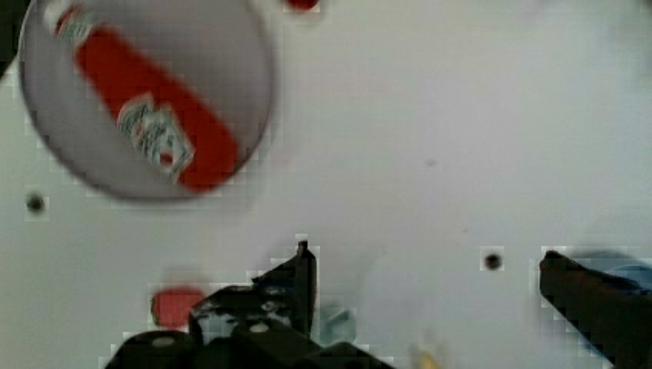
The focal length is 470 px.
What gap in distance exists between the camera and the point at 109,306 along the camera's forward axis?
46.3cm

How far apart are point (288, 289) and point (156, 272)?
38.4 cm

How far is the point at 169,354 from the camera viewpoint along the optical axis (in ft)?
0.297

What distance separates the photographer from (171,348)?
3.63 inches

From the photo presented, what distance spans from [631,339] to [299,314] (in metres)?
0.084

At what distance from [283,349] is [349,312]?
0.382 meters

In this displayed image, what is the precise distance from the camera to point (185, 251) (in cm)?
46.9

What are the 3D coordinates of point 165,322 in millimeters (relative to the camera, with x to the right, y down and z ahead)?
(-162, 138, 461)

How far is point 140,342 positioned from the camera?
3.74 inches

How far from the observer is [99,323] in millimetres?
462

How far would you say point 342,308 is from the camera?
46.2 centimetres

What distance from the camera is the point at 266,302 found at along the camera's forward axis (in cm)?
11.7

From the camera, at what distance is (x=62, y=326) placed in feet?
1.520

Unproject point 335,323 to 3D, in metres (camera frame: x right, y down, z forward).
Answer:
(0.003, 0.140, 0.461)

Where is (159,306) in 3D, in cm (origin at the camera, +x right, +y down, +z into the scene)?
(-16.9, 12.4, 46.2)
